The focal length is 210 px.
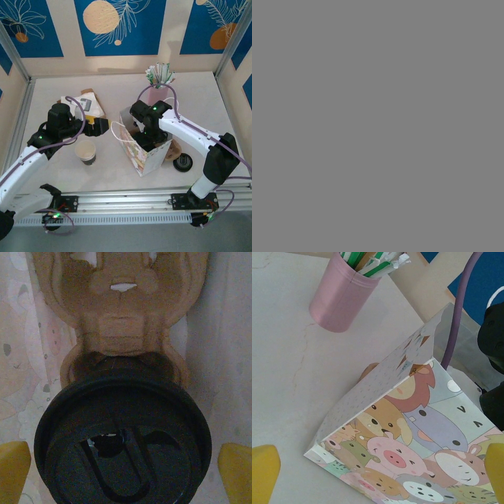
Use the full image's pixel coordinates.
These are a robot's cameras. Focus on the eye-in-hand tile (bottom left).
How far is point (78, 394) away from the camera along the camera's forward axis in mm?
90

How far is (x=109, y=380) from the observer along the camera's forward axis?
90 mm

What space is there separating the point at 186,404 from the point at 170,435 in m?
0.018

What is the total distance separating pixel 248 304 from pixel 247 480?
3.91 inches

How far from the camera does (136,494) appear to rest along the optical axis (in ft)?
0.298

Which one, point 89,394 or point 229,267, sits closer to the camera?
point 89,394

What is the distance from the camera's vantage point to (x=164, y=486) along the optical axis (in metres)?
0.090

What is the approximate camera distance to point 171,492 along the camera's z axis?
0.299ft

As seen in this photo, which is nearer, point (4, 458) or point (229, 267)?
point (4, 458)

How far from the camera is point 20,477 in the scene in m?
0.086

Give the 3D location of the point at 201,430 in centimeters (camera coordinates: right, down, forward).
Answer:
(3.5, 2.4, 9.7)

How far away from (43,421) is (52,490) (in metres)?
0.031

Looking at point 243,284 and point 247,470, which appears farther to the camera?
point 243,284

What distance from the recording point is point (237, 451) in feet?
0.270

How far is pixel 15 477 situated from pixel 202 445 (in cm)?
8.3

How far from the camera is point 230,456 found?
8.6 centimetres

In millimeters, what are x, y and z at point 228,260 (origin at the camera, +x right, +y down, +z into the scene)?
(57, -66, 116)
